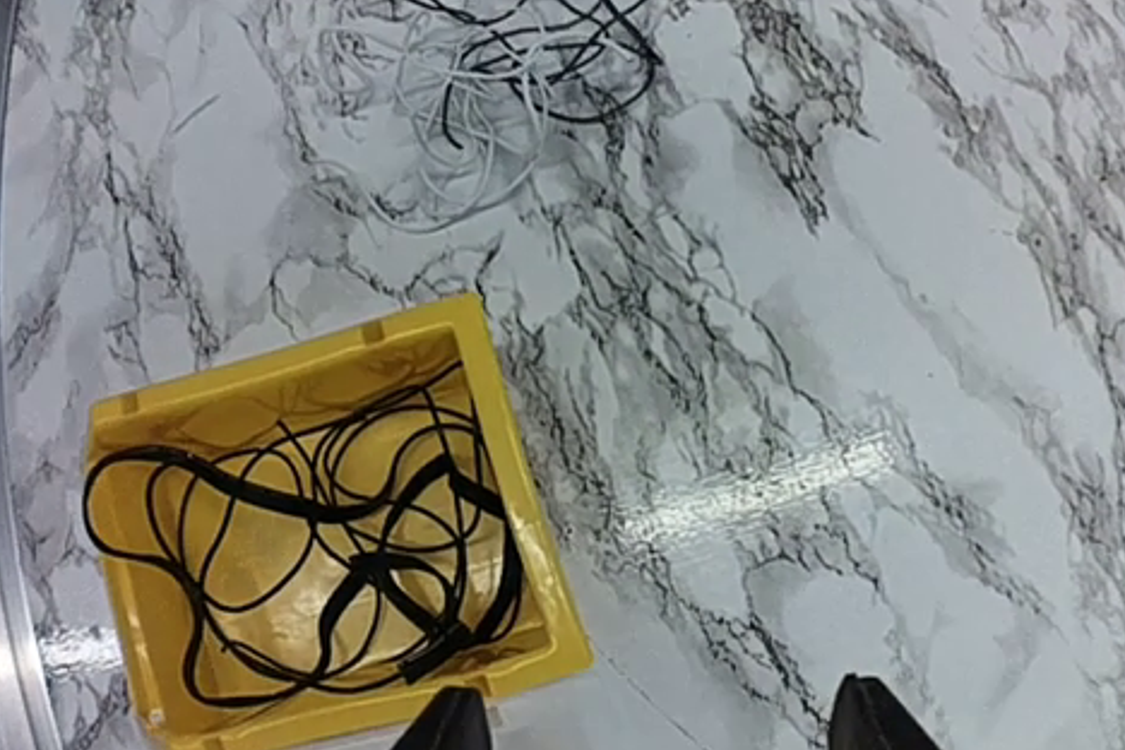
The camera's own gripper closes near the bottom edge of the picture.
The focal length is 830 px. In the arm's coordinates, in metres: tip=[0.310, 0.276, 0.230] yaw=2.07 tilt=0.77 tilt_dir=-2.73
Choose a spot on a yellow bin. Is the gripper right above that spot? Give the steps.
Yellow bin: pixel (224, 409)
Going straight down, the gripper lands at: (609, 617)
Offset right in the picture ≈ -0.131 m
Offset up in the picture ≈ 0.066 m
Picture right, in the arm's axes = (cos(yaw), sin(yaw)) = (cos(2.07), sin(2.07)) = (-0.479, 0.878)
Picture up, in the arm's axes = (-sin(yaw), cos(yaw)) = (-0.878, -0.479)
Move = offset right × picture right + offset up × picture up = -0.131 × (-0.479, 0.878) + 0.066 × (-0.878, -0.479) = (0.005, -0.147) m
Target = tip + move = (0.310, 0.276) + (0.005, -0.147) = (0.315, 0.129) m
Length of the move = √(0.005² + (-0.147)²) = 0.147 m
Lined up (within 0.02 m)? 0.147 ≥ 0.02, so no
